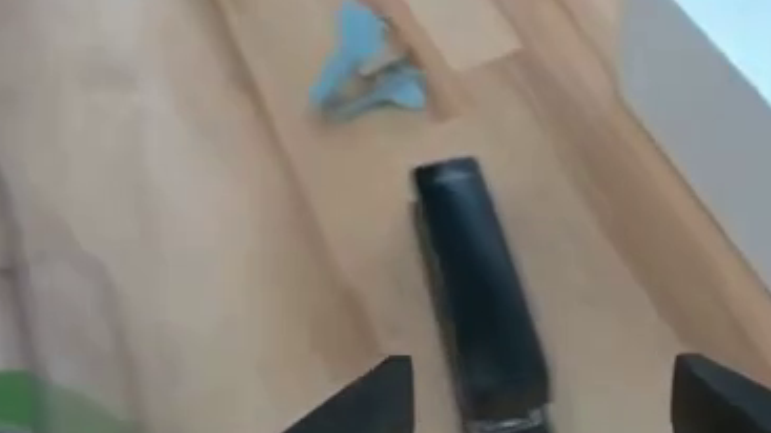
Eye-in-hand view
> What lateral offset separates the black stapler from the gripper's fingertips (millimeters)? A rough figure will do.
left by 8 mm
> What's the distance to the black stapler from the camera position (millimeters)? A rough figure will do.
216 mm
